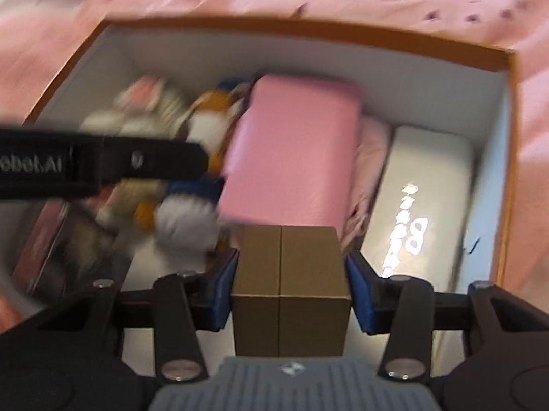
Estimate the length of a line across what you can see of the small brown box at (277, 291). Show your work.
Actual size ≈ 3.4 cm
Opposite edges: (232, 291), (348, 291)
Size in pixels = 348 - 232 = 116 px
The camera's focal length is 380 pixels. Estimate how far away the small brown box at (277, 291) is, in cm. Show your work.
Depth = focal length * actual size / size in pixels = 380 * 3.4 / 116 = 11.1 cm
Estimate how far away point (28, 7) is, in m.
0.394
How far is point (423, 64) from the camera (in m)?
0.201
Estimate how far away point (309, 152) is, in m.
0.226
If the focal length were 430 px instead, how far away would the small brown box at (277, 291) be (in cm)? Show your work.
Depth = focal length * actual size / size in pixels = 430 * 3.4 / 116 = 12.6 cm
